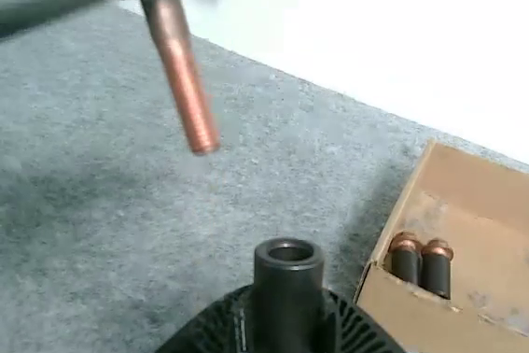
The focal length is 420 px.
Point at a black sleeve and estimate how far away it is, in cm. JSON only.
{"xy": [287, 275], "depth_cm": 10.3}
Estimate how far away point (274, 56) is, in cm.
49.7
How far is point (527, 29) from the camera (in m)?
0.369
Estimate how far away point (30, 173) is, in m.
0.285
